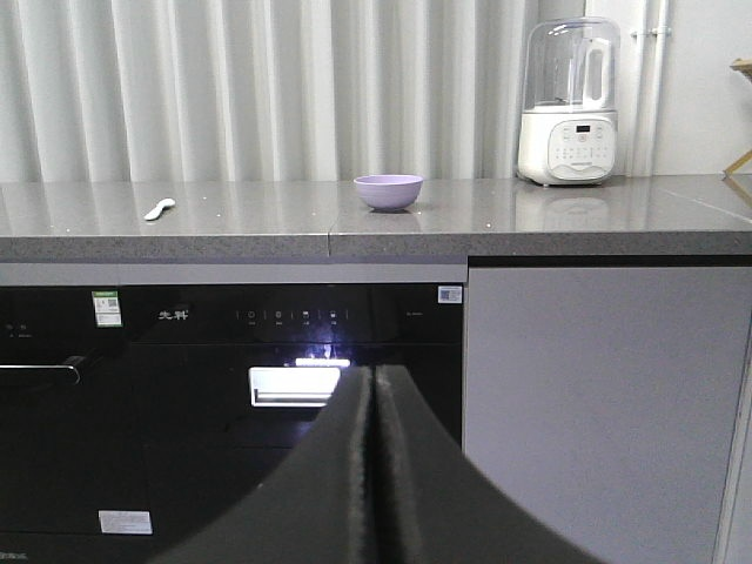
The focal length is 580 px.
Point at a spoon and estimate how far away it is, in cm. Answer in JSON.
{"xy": [162, 205], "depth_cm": 114.8}
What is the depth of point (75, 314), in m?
1.005
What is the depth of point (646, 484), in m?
1.037
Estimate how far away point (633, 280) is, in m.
0.929
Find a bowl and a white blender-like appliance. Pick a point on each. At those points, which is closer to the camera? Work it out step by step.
Bowl: at (388, 193), depth ≈ 105.6 cm
White blender-like appliance: at (568, 134), depth ≈ 127.2 cm
Depths: 105.6 < 127.2
Answer: bowl
